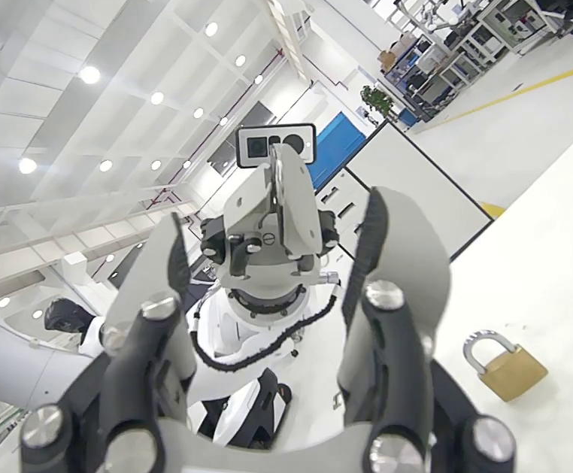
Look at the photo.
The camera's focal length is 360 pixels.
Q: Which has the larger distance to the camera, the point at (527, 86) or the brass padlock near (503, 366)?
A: point at (527, 86)
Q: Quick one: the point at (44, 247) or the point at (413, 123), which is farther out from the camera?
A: point at (413, 123)
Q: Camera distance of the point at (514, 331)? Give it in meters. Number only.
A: 0.37
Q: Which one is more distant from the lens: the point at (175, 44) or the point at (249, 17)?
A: point at (249, 17)
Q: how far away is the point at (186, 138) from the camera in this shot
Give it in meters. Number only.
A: 6.08
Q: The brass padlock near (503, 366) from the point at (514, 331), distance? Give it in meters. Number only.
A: 0.08
